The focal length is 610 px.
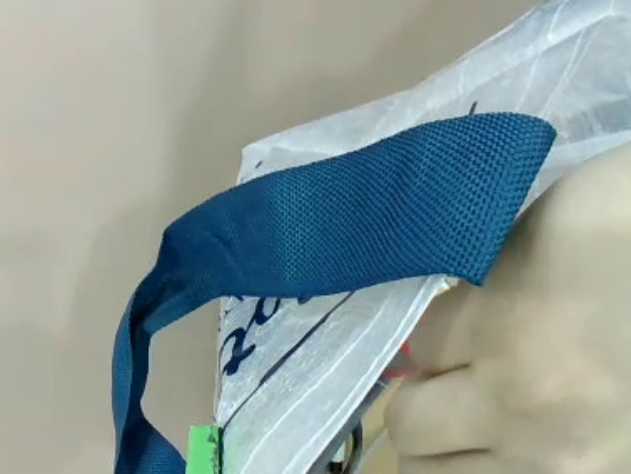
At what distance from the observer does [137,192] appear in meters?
0.37

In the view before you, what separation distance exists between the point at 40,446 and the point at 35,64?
9.67 inches

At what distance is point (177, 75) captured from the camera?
38.0 centimetres

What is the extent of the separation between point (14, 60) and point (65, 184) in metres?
0.09

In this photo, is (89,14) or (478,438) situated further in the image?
(89,14)

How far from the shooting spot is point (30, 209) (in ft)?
1.13

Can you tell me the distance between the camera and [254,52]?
39.9 centimetres

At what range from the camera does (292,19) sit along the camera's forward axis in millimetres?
410

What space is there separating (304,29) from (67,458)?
1.089ft

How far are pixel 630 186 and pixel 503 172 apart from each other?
0.03 meters

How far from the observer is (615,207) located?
0.12 m

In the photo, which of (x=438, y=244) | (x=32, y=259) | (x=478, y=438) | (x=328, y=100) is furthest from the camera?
(x=328, y=100)

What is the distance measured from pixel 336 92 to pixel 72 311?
0.23 metres

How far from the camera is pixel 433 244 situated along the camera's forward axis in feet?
0.38

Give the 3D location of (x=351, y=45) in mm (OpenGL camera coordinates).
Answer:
(28, 138, -425)

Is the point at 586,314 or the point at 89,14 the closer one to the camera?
the point at 586,314

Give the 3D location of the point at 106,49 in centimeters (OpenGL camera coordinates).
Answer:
(-13.3, 12.4, -36.4)

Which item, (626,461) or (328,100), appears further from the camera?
(328,100)

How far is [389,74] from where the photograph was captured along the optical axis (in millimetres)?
435

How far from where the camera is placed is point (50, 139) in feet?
1.15

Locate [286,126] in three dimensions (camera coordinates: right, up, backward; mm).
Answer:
(-19, 75, -405)

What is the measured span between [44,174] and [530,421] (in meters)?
0.32

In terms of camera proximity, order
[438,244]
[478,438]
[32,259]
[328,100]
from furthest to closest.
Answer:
[328,100], [32,259], [478,438], [438,244]
